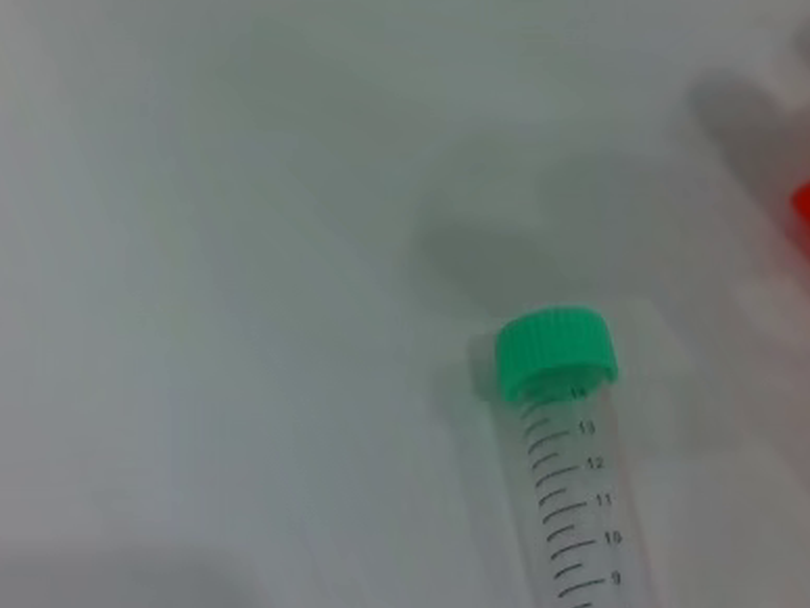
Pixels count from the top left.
The real width of the green cap is roughly 1.9 cm.
The photo places the green cap at a depth of 21.3 cm.
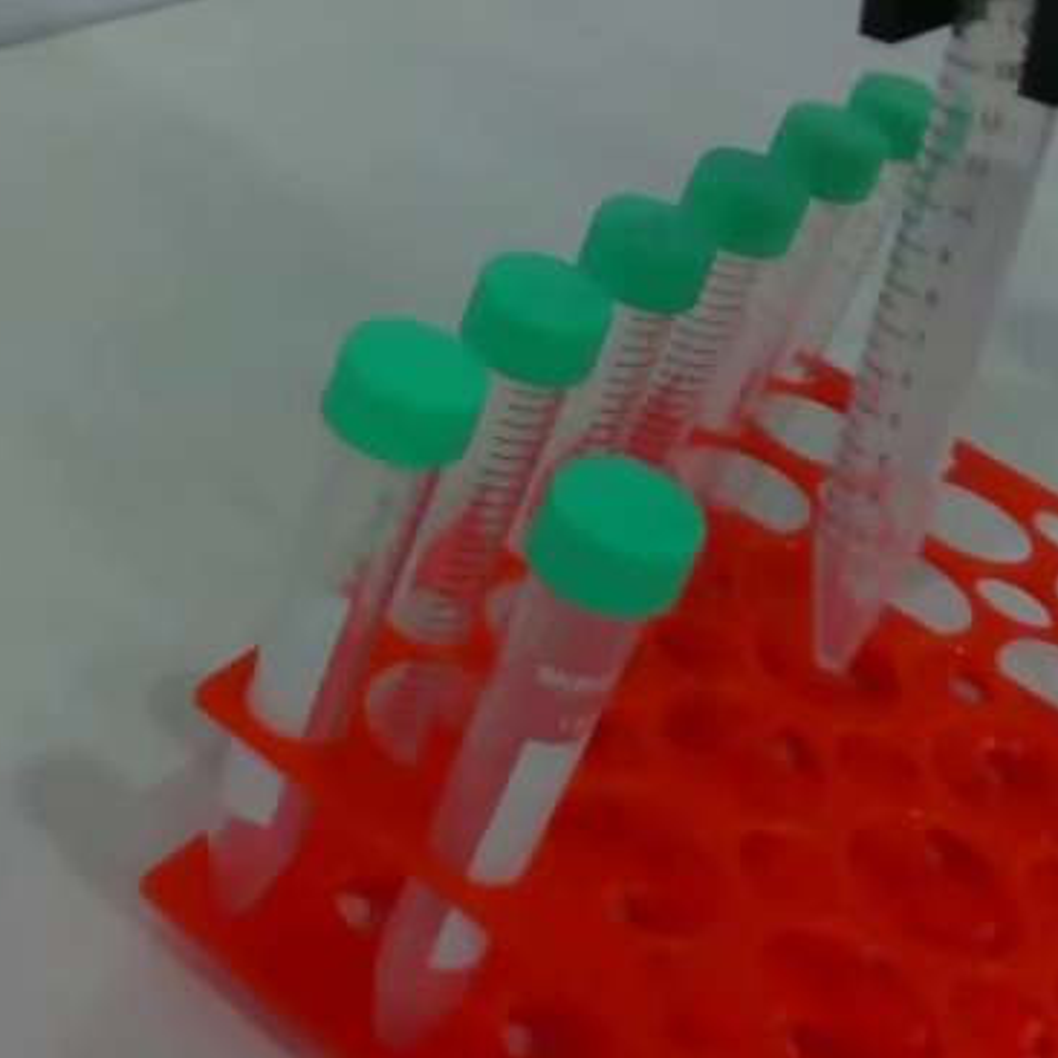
The photo places the green cap at pixel x=617, y=539 at a depth of 21.2 cm.
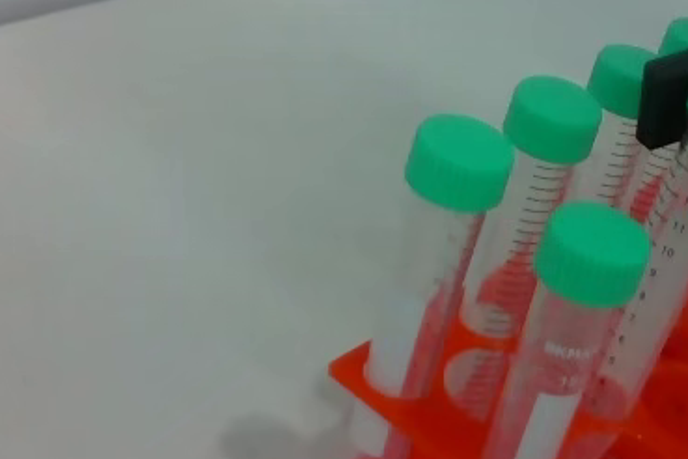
The photo places the green cap at pixel x=591, y=256 at a depth of 20.4 cm.
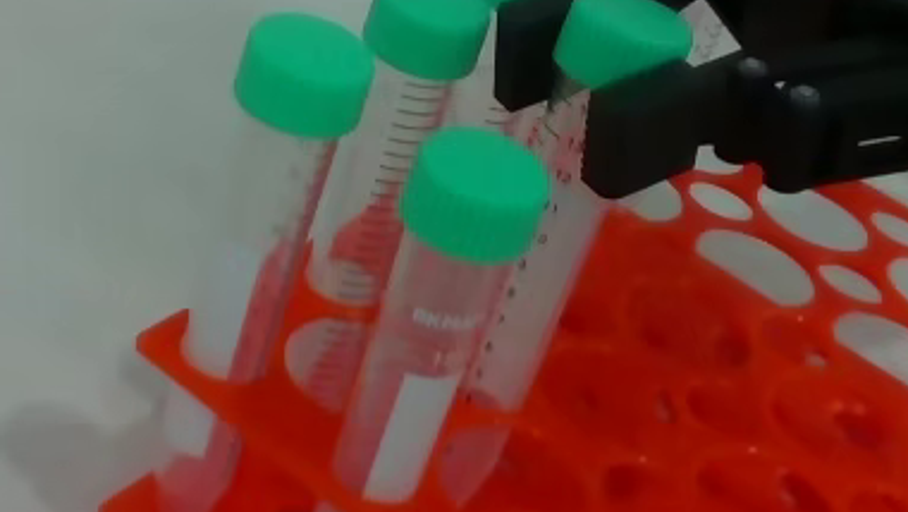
The photo places the green cap at pixel x=302, y=77 at a depth of 21.5 cm.
